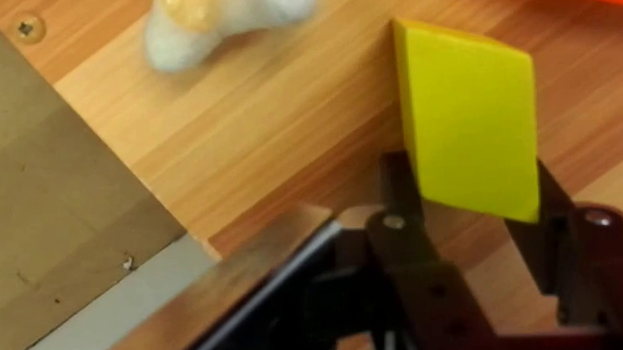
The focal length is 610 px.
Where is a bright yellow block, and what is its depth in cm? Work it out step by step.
Location: (472, 119)
Endpoints: (462, 33), (470, 211)
Apparent size = √((470 − 462)² + (211 − 33)²) = 178 px
Real size ≈ 4.2 cm
Distance from the camera = focal length × real size / apparent size = 610 × 4.2 / 178 = 14.4 cm
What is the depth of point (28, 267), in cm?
27.2
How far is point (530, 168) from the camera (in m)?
0.143
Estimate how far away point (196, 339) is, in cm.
8.9
